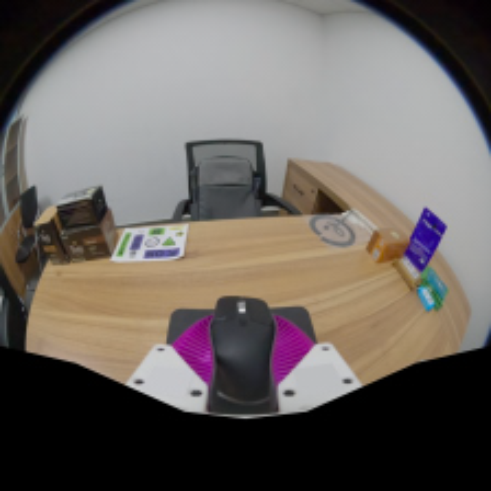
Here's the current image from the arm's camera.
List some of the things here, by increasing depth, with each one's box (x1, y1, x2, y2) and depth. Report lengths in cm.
- brown cardboard box: [61, 208, 116, 263], 35.6 cm
- small orange box: [366, 228, 410, 263], 42.4 cm
- sticker sheet: [112, 224, 189, 263], 46.0 cm
- sticker sheet: [305, 210, 375, 248], 59.0 cm
- black office chair: [173, 140, 300, 221], 86.2 cm
- wooden cabinet: [283, 160, 349, 215], 108.6 cm

